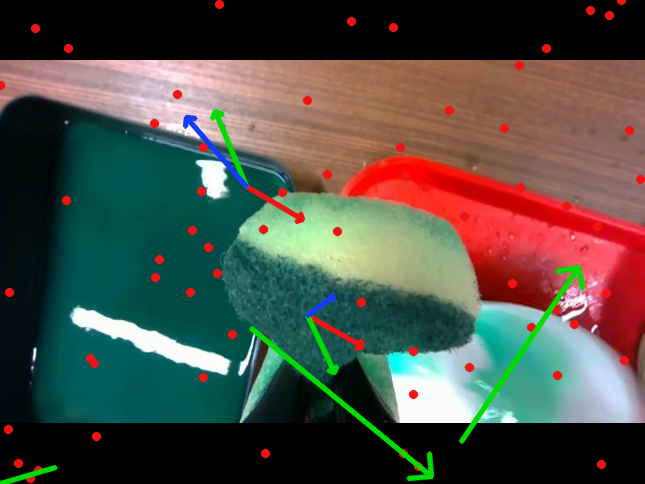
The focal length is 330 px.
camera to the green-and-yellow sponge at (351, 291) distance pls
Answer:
2.1 inches
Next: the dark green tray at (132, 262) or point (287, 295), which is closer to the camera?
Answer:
Point (287, 295)
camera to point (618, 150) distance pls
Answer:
9.0 inches
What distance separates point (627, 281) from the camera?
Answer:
9.5 inches
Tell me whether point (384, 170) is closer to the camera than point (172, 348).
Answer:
Yes
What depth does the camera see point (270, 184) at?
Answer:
9.2 inches
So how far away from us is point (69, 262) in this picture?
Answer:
9.8 inches
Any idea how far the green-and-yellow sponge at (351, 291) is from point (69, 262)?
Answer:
11.0 inches
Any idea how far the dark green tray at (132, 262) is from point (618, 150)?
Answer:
14.3 inches
